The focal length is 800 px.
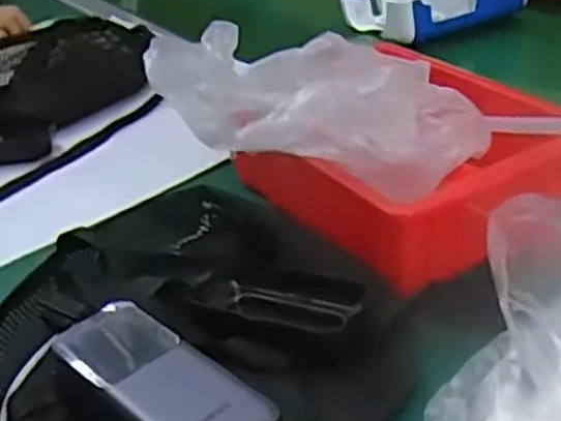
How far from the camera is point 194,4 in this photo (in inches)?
92.32

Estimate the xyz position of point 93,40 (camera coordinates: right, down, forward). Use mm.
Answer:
(-201, -182, 870)

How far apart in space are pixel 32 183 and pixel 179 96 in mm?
277

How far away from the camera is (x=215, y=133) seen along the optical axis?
0.47 m

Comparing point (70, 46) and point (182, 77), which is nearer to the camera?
point (182, 77)

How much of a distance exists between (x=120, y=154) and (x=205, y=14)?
1.67 m

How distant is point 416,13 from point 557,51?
0.944ft

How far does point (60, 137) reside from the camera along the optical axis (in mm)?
756

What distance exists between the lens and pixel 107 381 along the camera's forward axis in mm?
396

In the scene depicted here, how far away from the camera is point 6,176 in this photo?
730 mm

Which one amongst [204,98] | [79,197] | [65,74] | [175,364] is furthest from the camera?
[65,74]

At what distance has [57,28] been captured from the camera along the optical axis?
863mm

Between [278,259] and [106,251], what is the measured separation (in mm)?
112

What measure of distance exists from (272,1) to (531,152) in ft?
6.58

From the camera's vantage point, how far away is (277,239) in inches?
20.20

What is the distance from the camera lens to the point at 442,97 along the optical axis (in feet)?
1.70

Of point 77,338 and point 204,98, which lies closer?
point 77,338

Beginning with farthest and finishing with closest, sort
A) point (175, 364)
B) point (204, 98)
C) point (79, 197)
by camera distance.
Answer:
point (79, 197) > point (204, 98) > point (175, 364)

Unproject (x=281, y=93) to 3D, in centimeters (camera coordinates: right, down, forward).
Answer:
(0.0, -6.8, 47.3)

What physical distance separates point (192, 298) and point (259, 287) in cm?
4.3

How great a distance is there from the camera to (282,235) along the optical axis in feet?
1.69

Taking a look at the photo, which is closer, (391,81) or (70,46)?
(391,81)

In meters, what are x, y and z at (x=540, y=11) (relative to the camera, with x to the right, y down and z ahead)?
(0.330, -0.252, 1.022)
